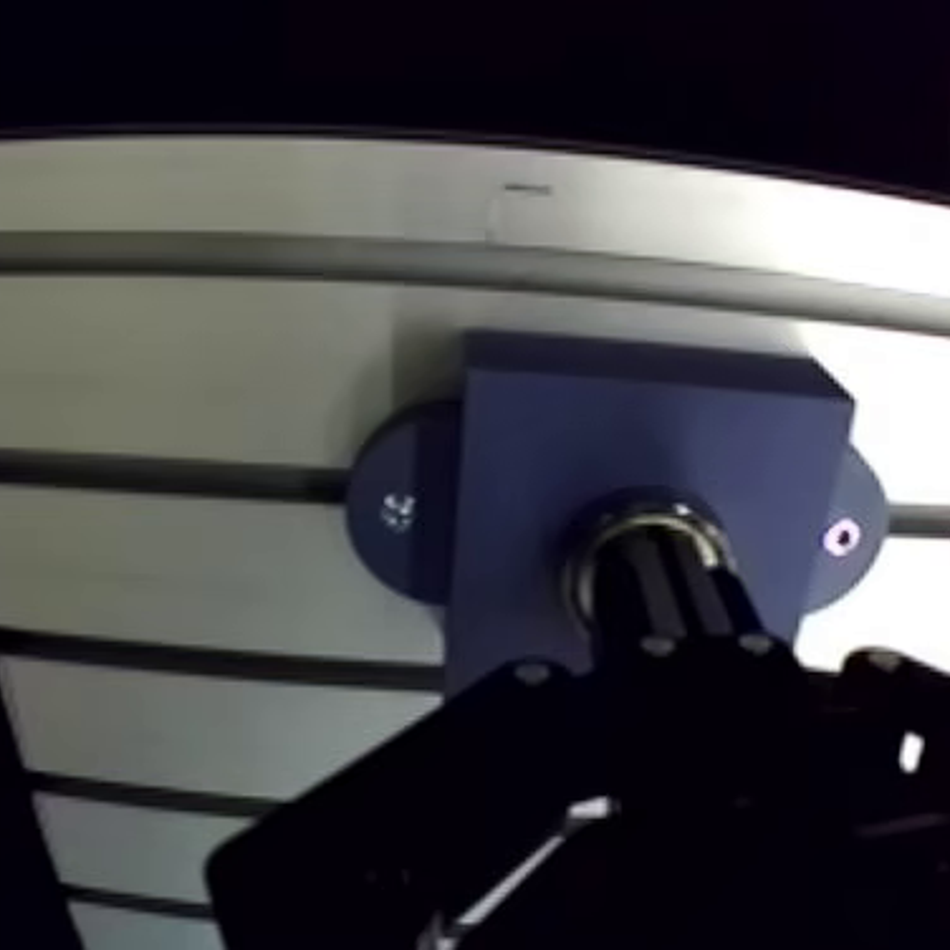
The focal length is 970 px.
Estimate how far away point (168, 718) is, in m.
0.236
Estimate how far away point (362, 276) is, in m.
0.192
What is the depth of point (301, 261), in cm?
19.2
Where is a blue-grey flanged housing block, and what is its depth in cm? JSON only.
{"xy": [650, 425], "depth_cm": 17.7}
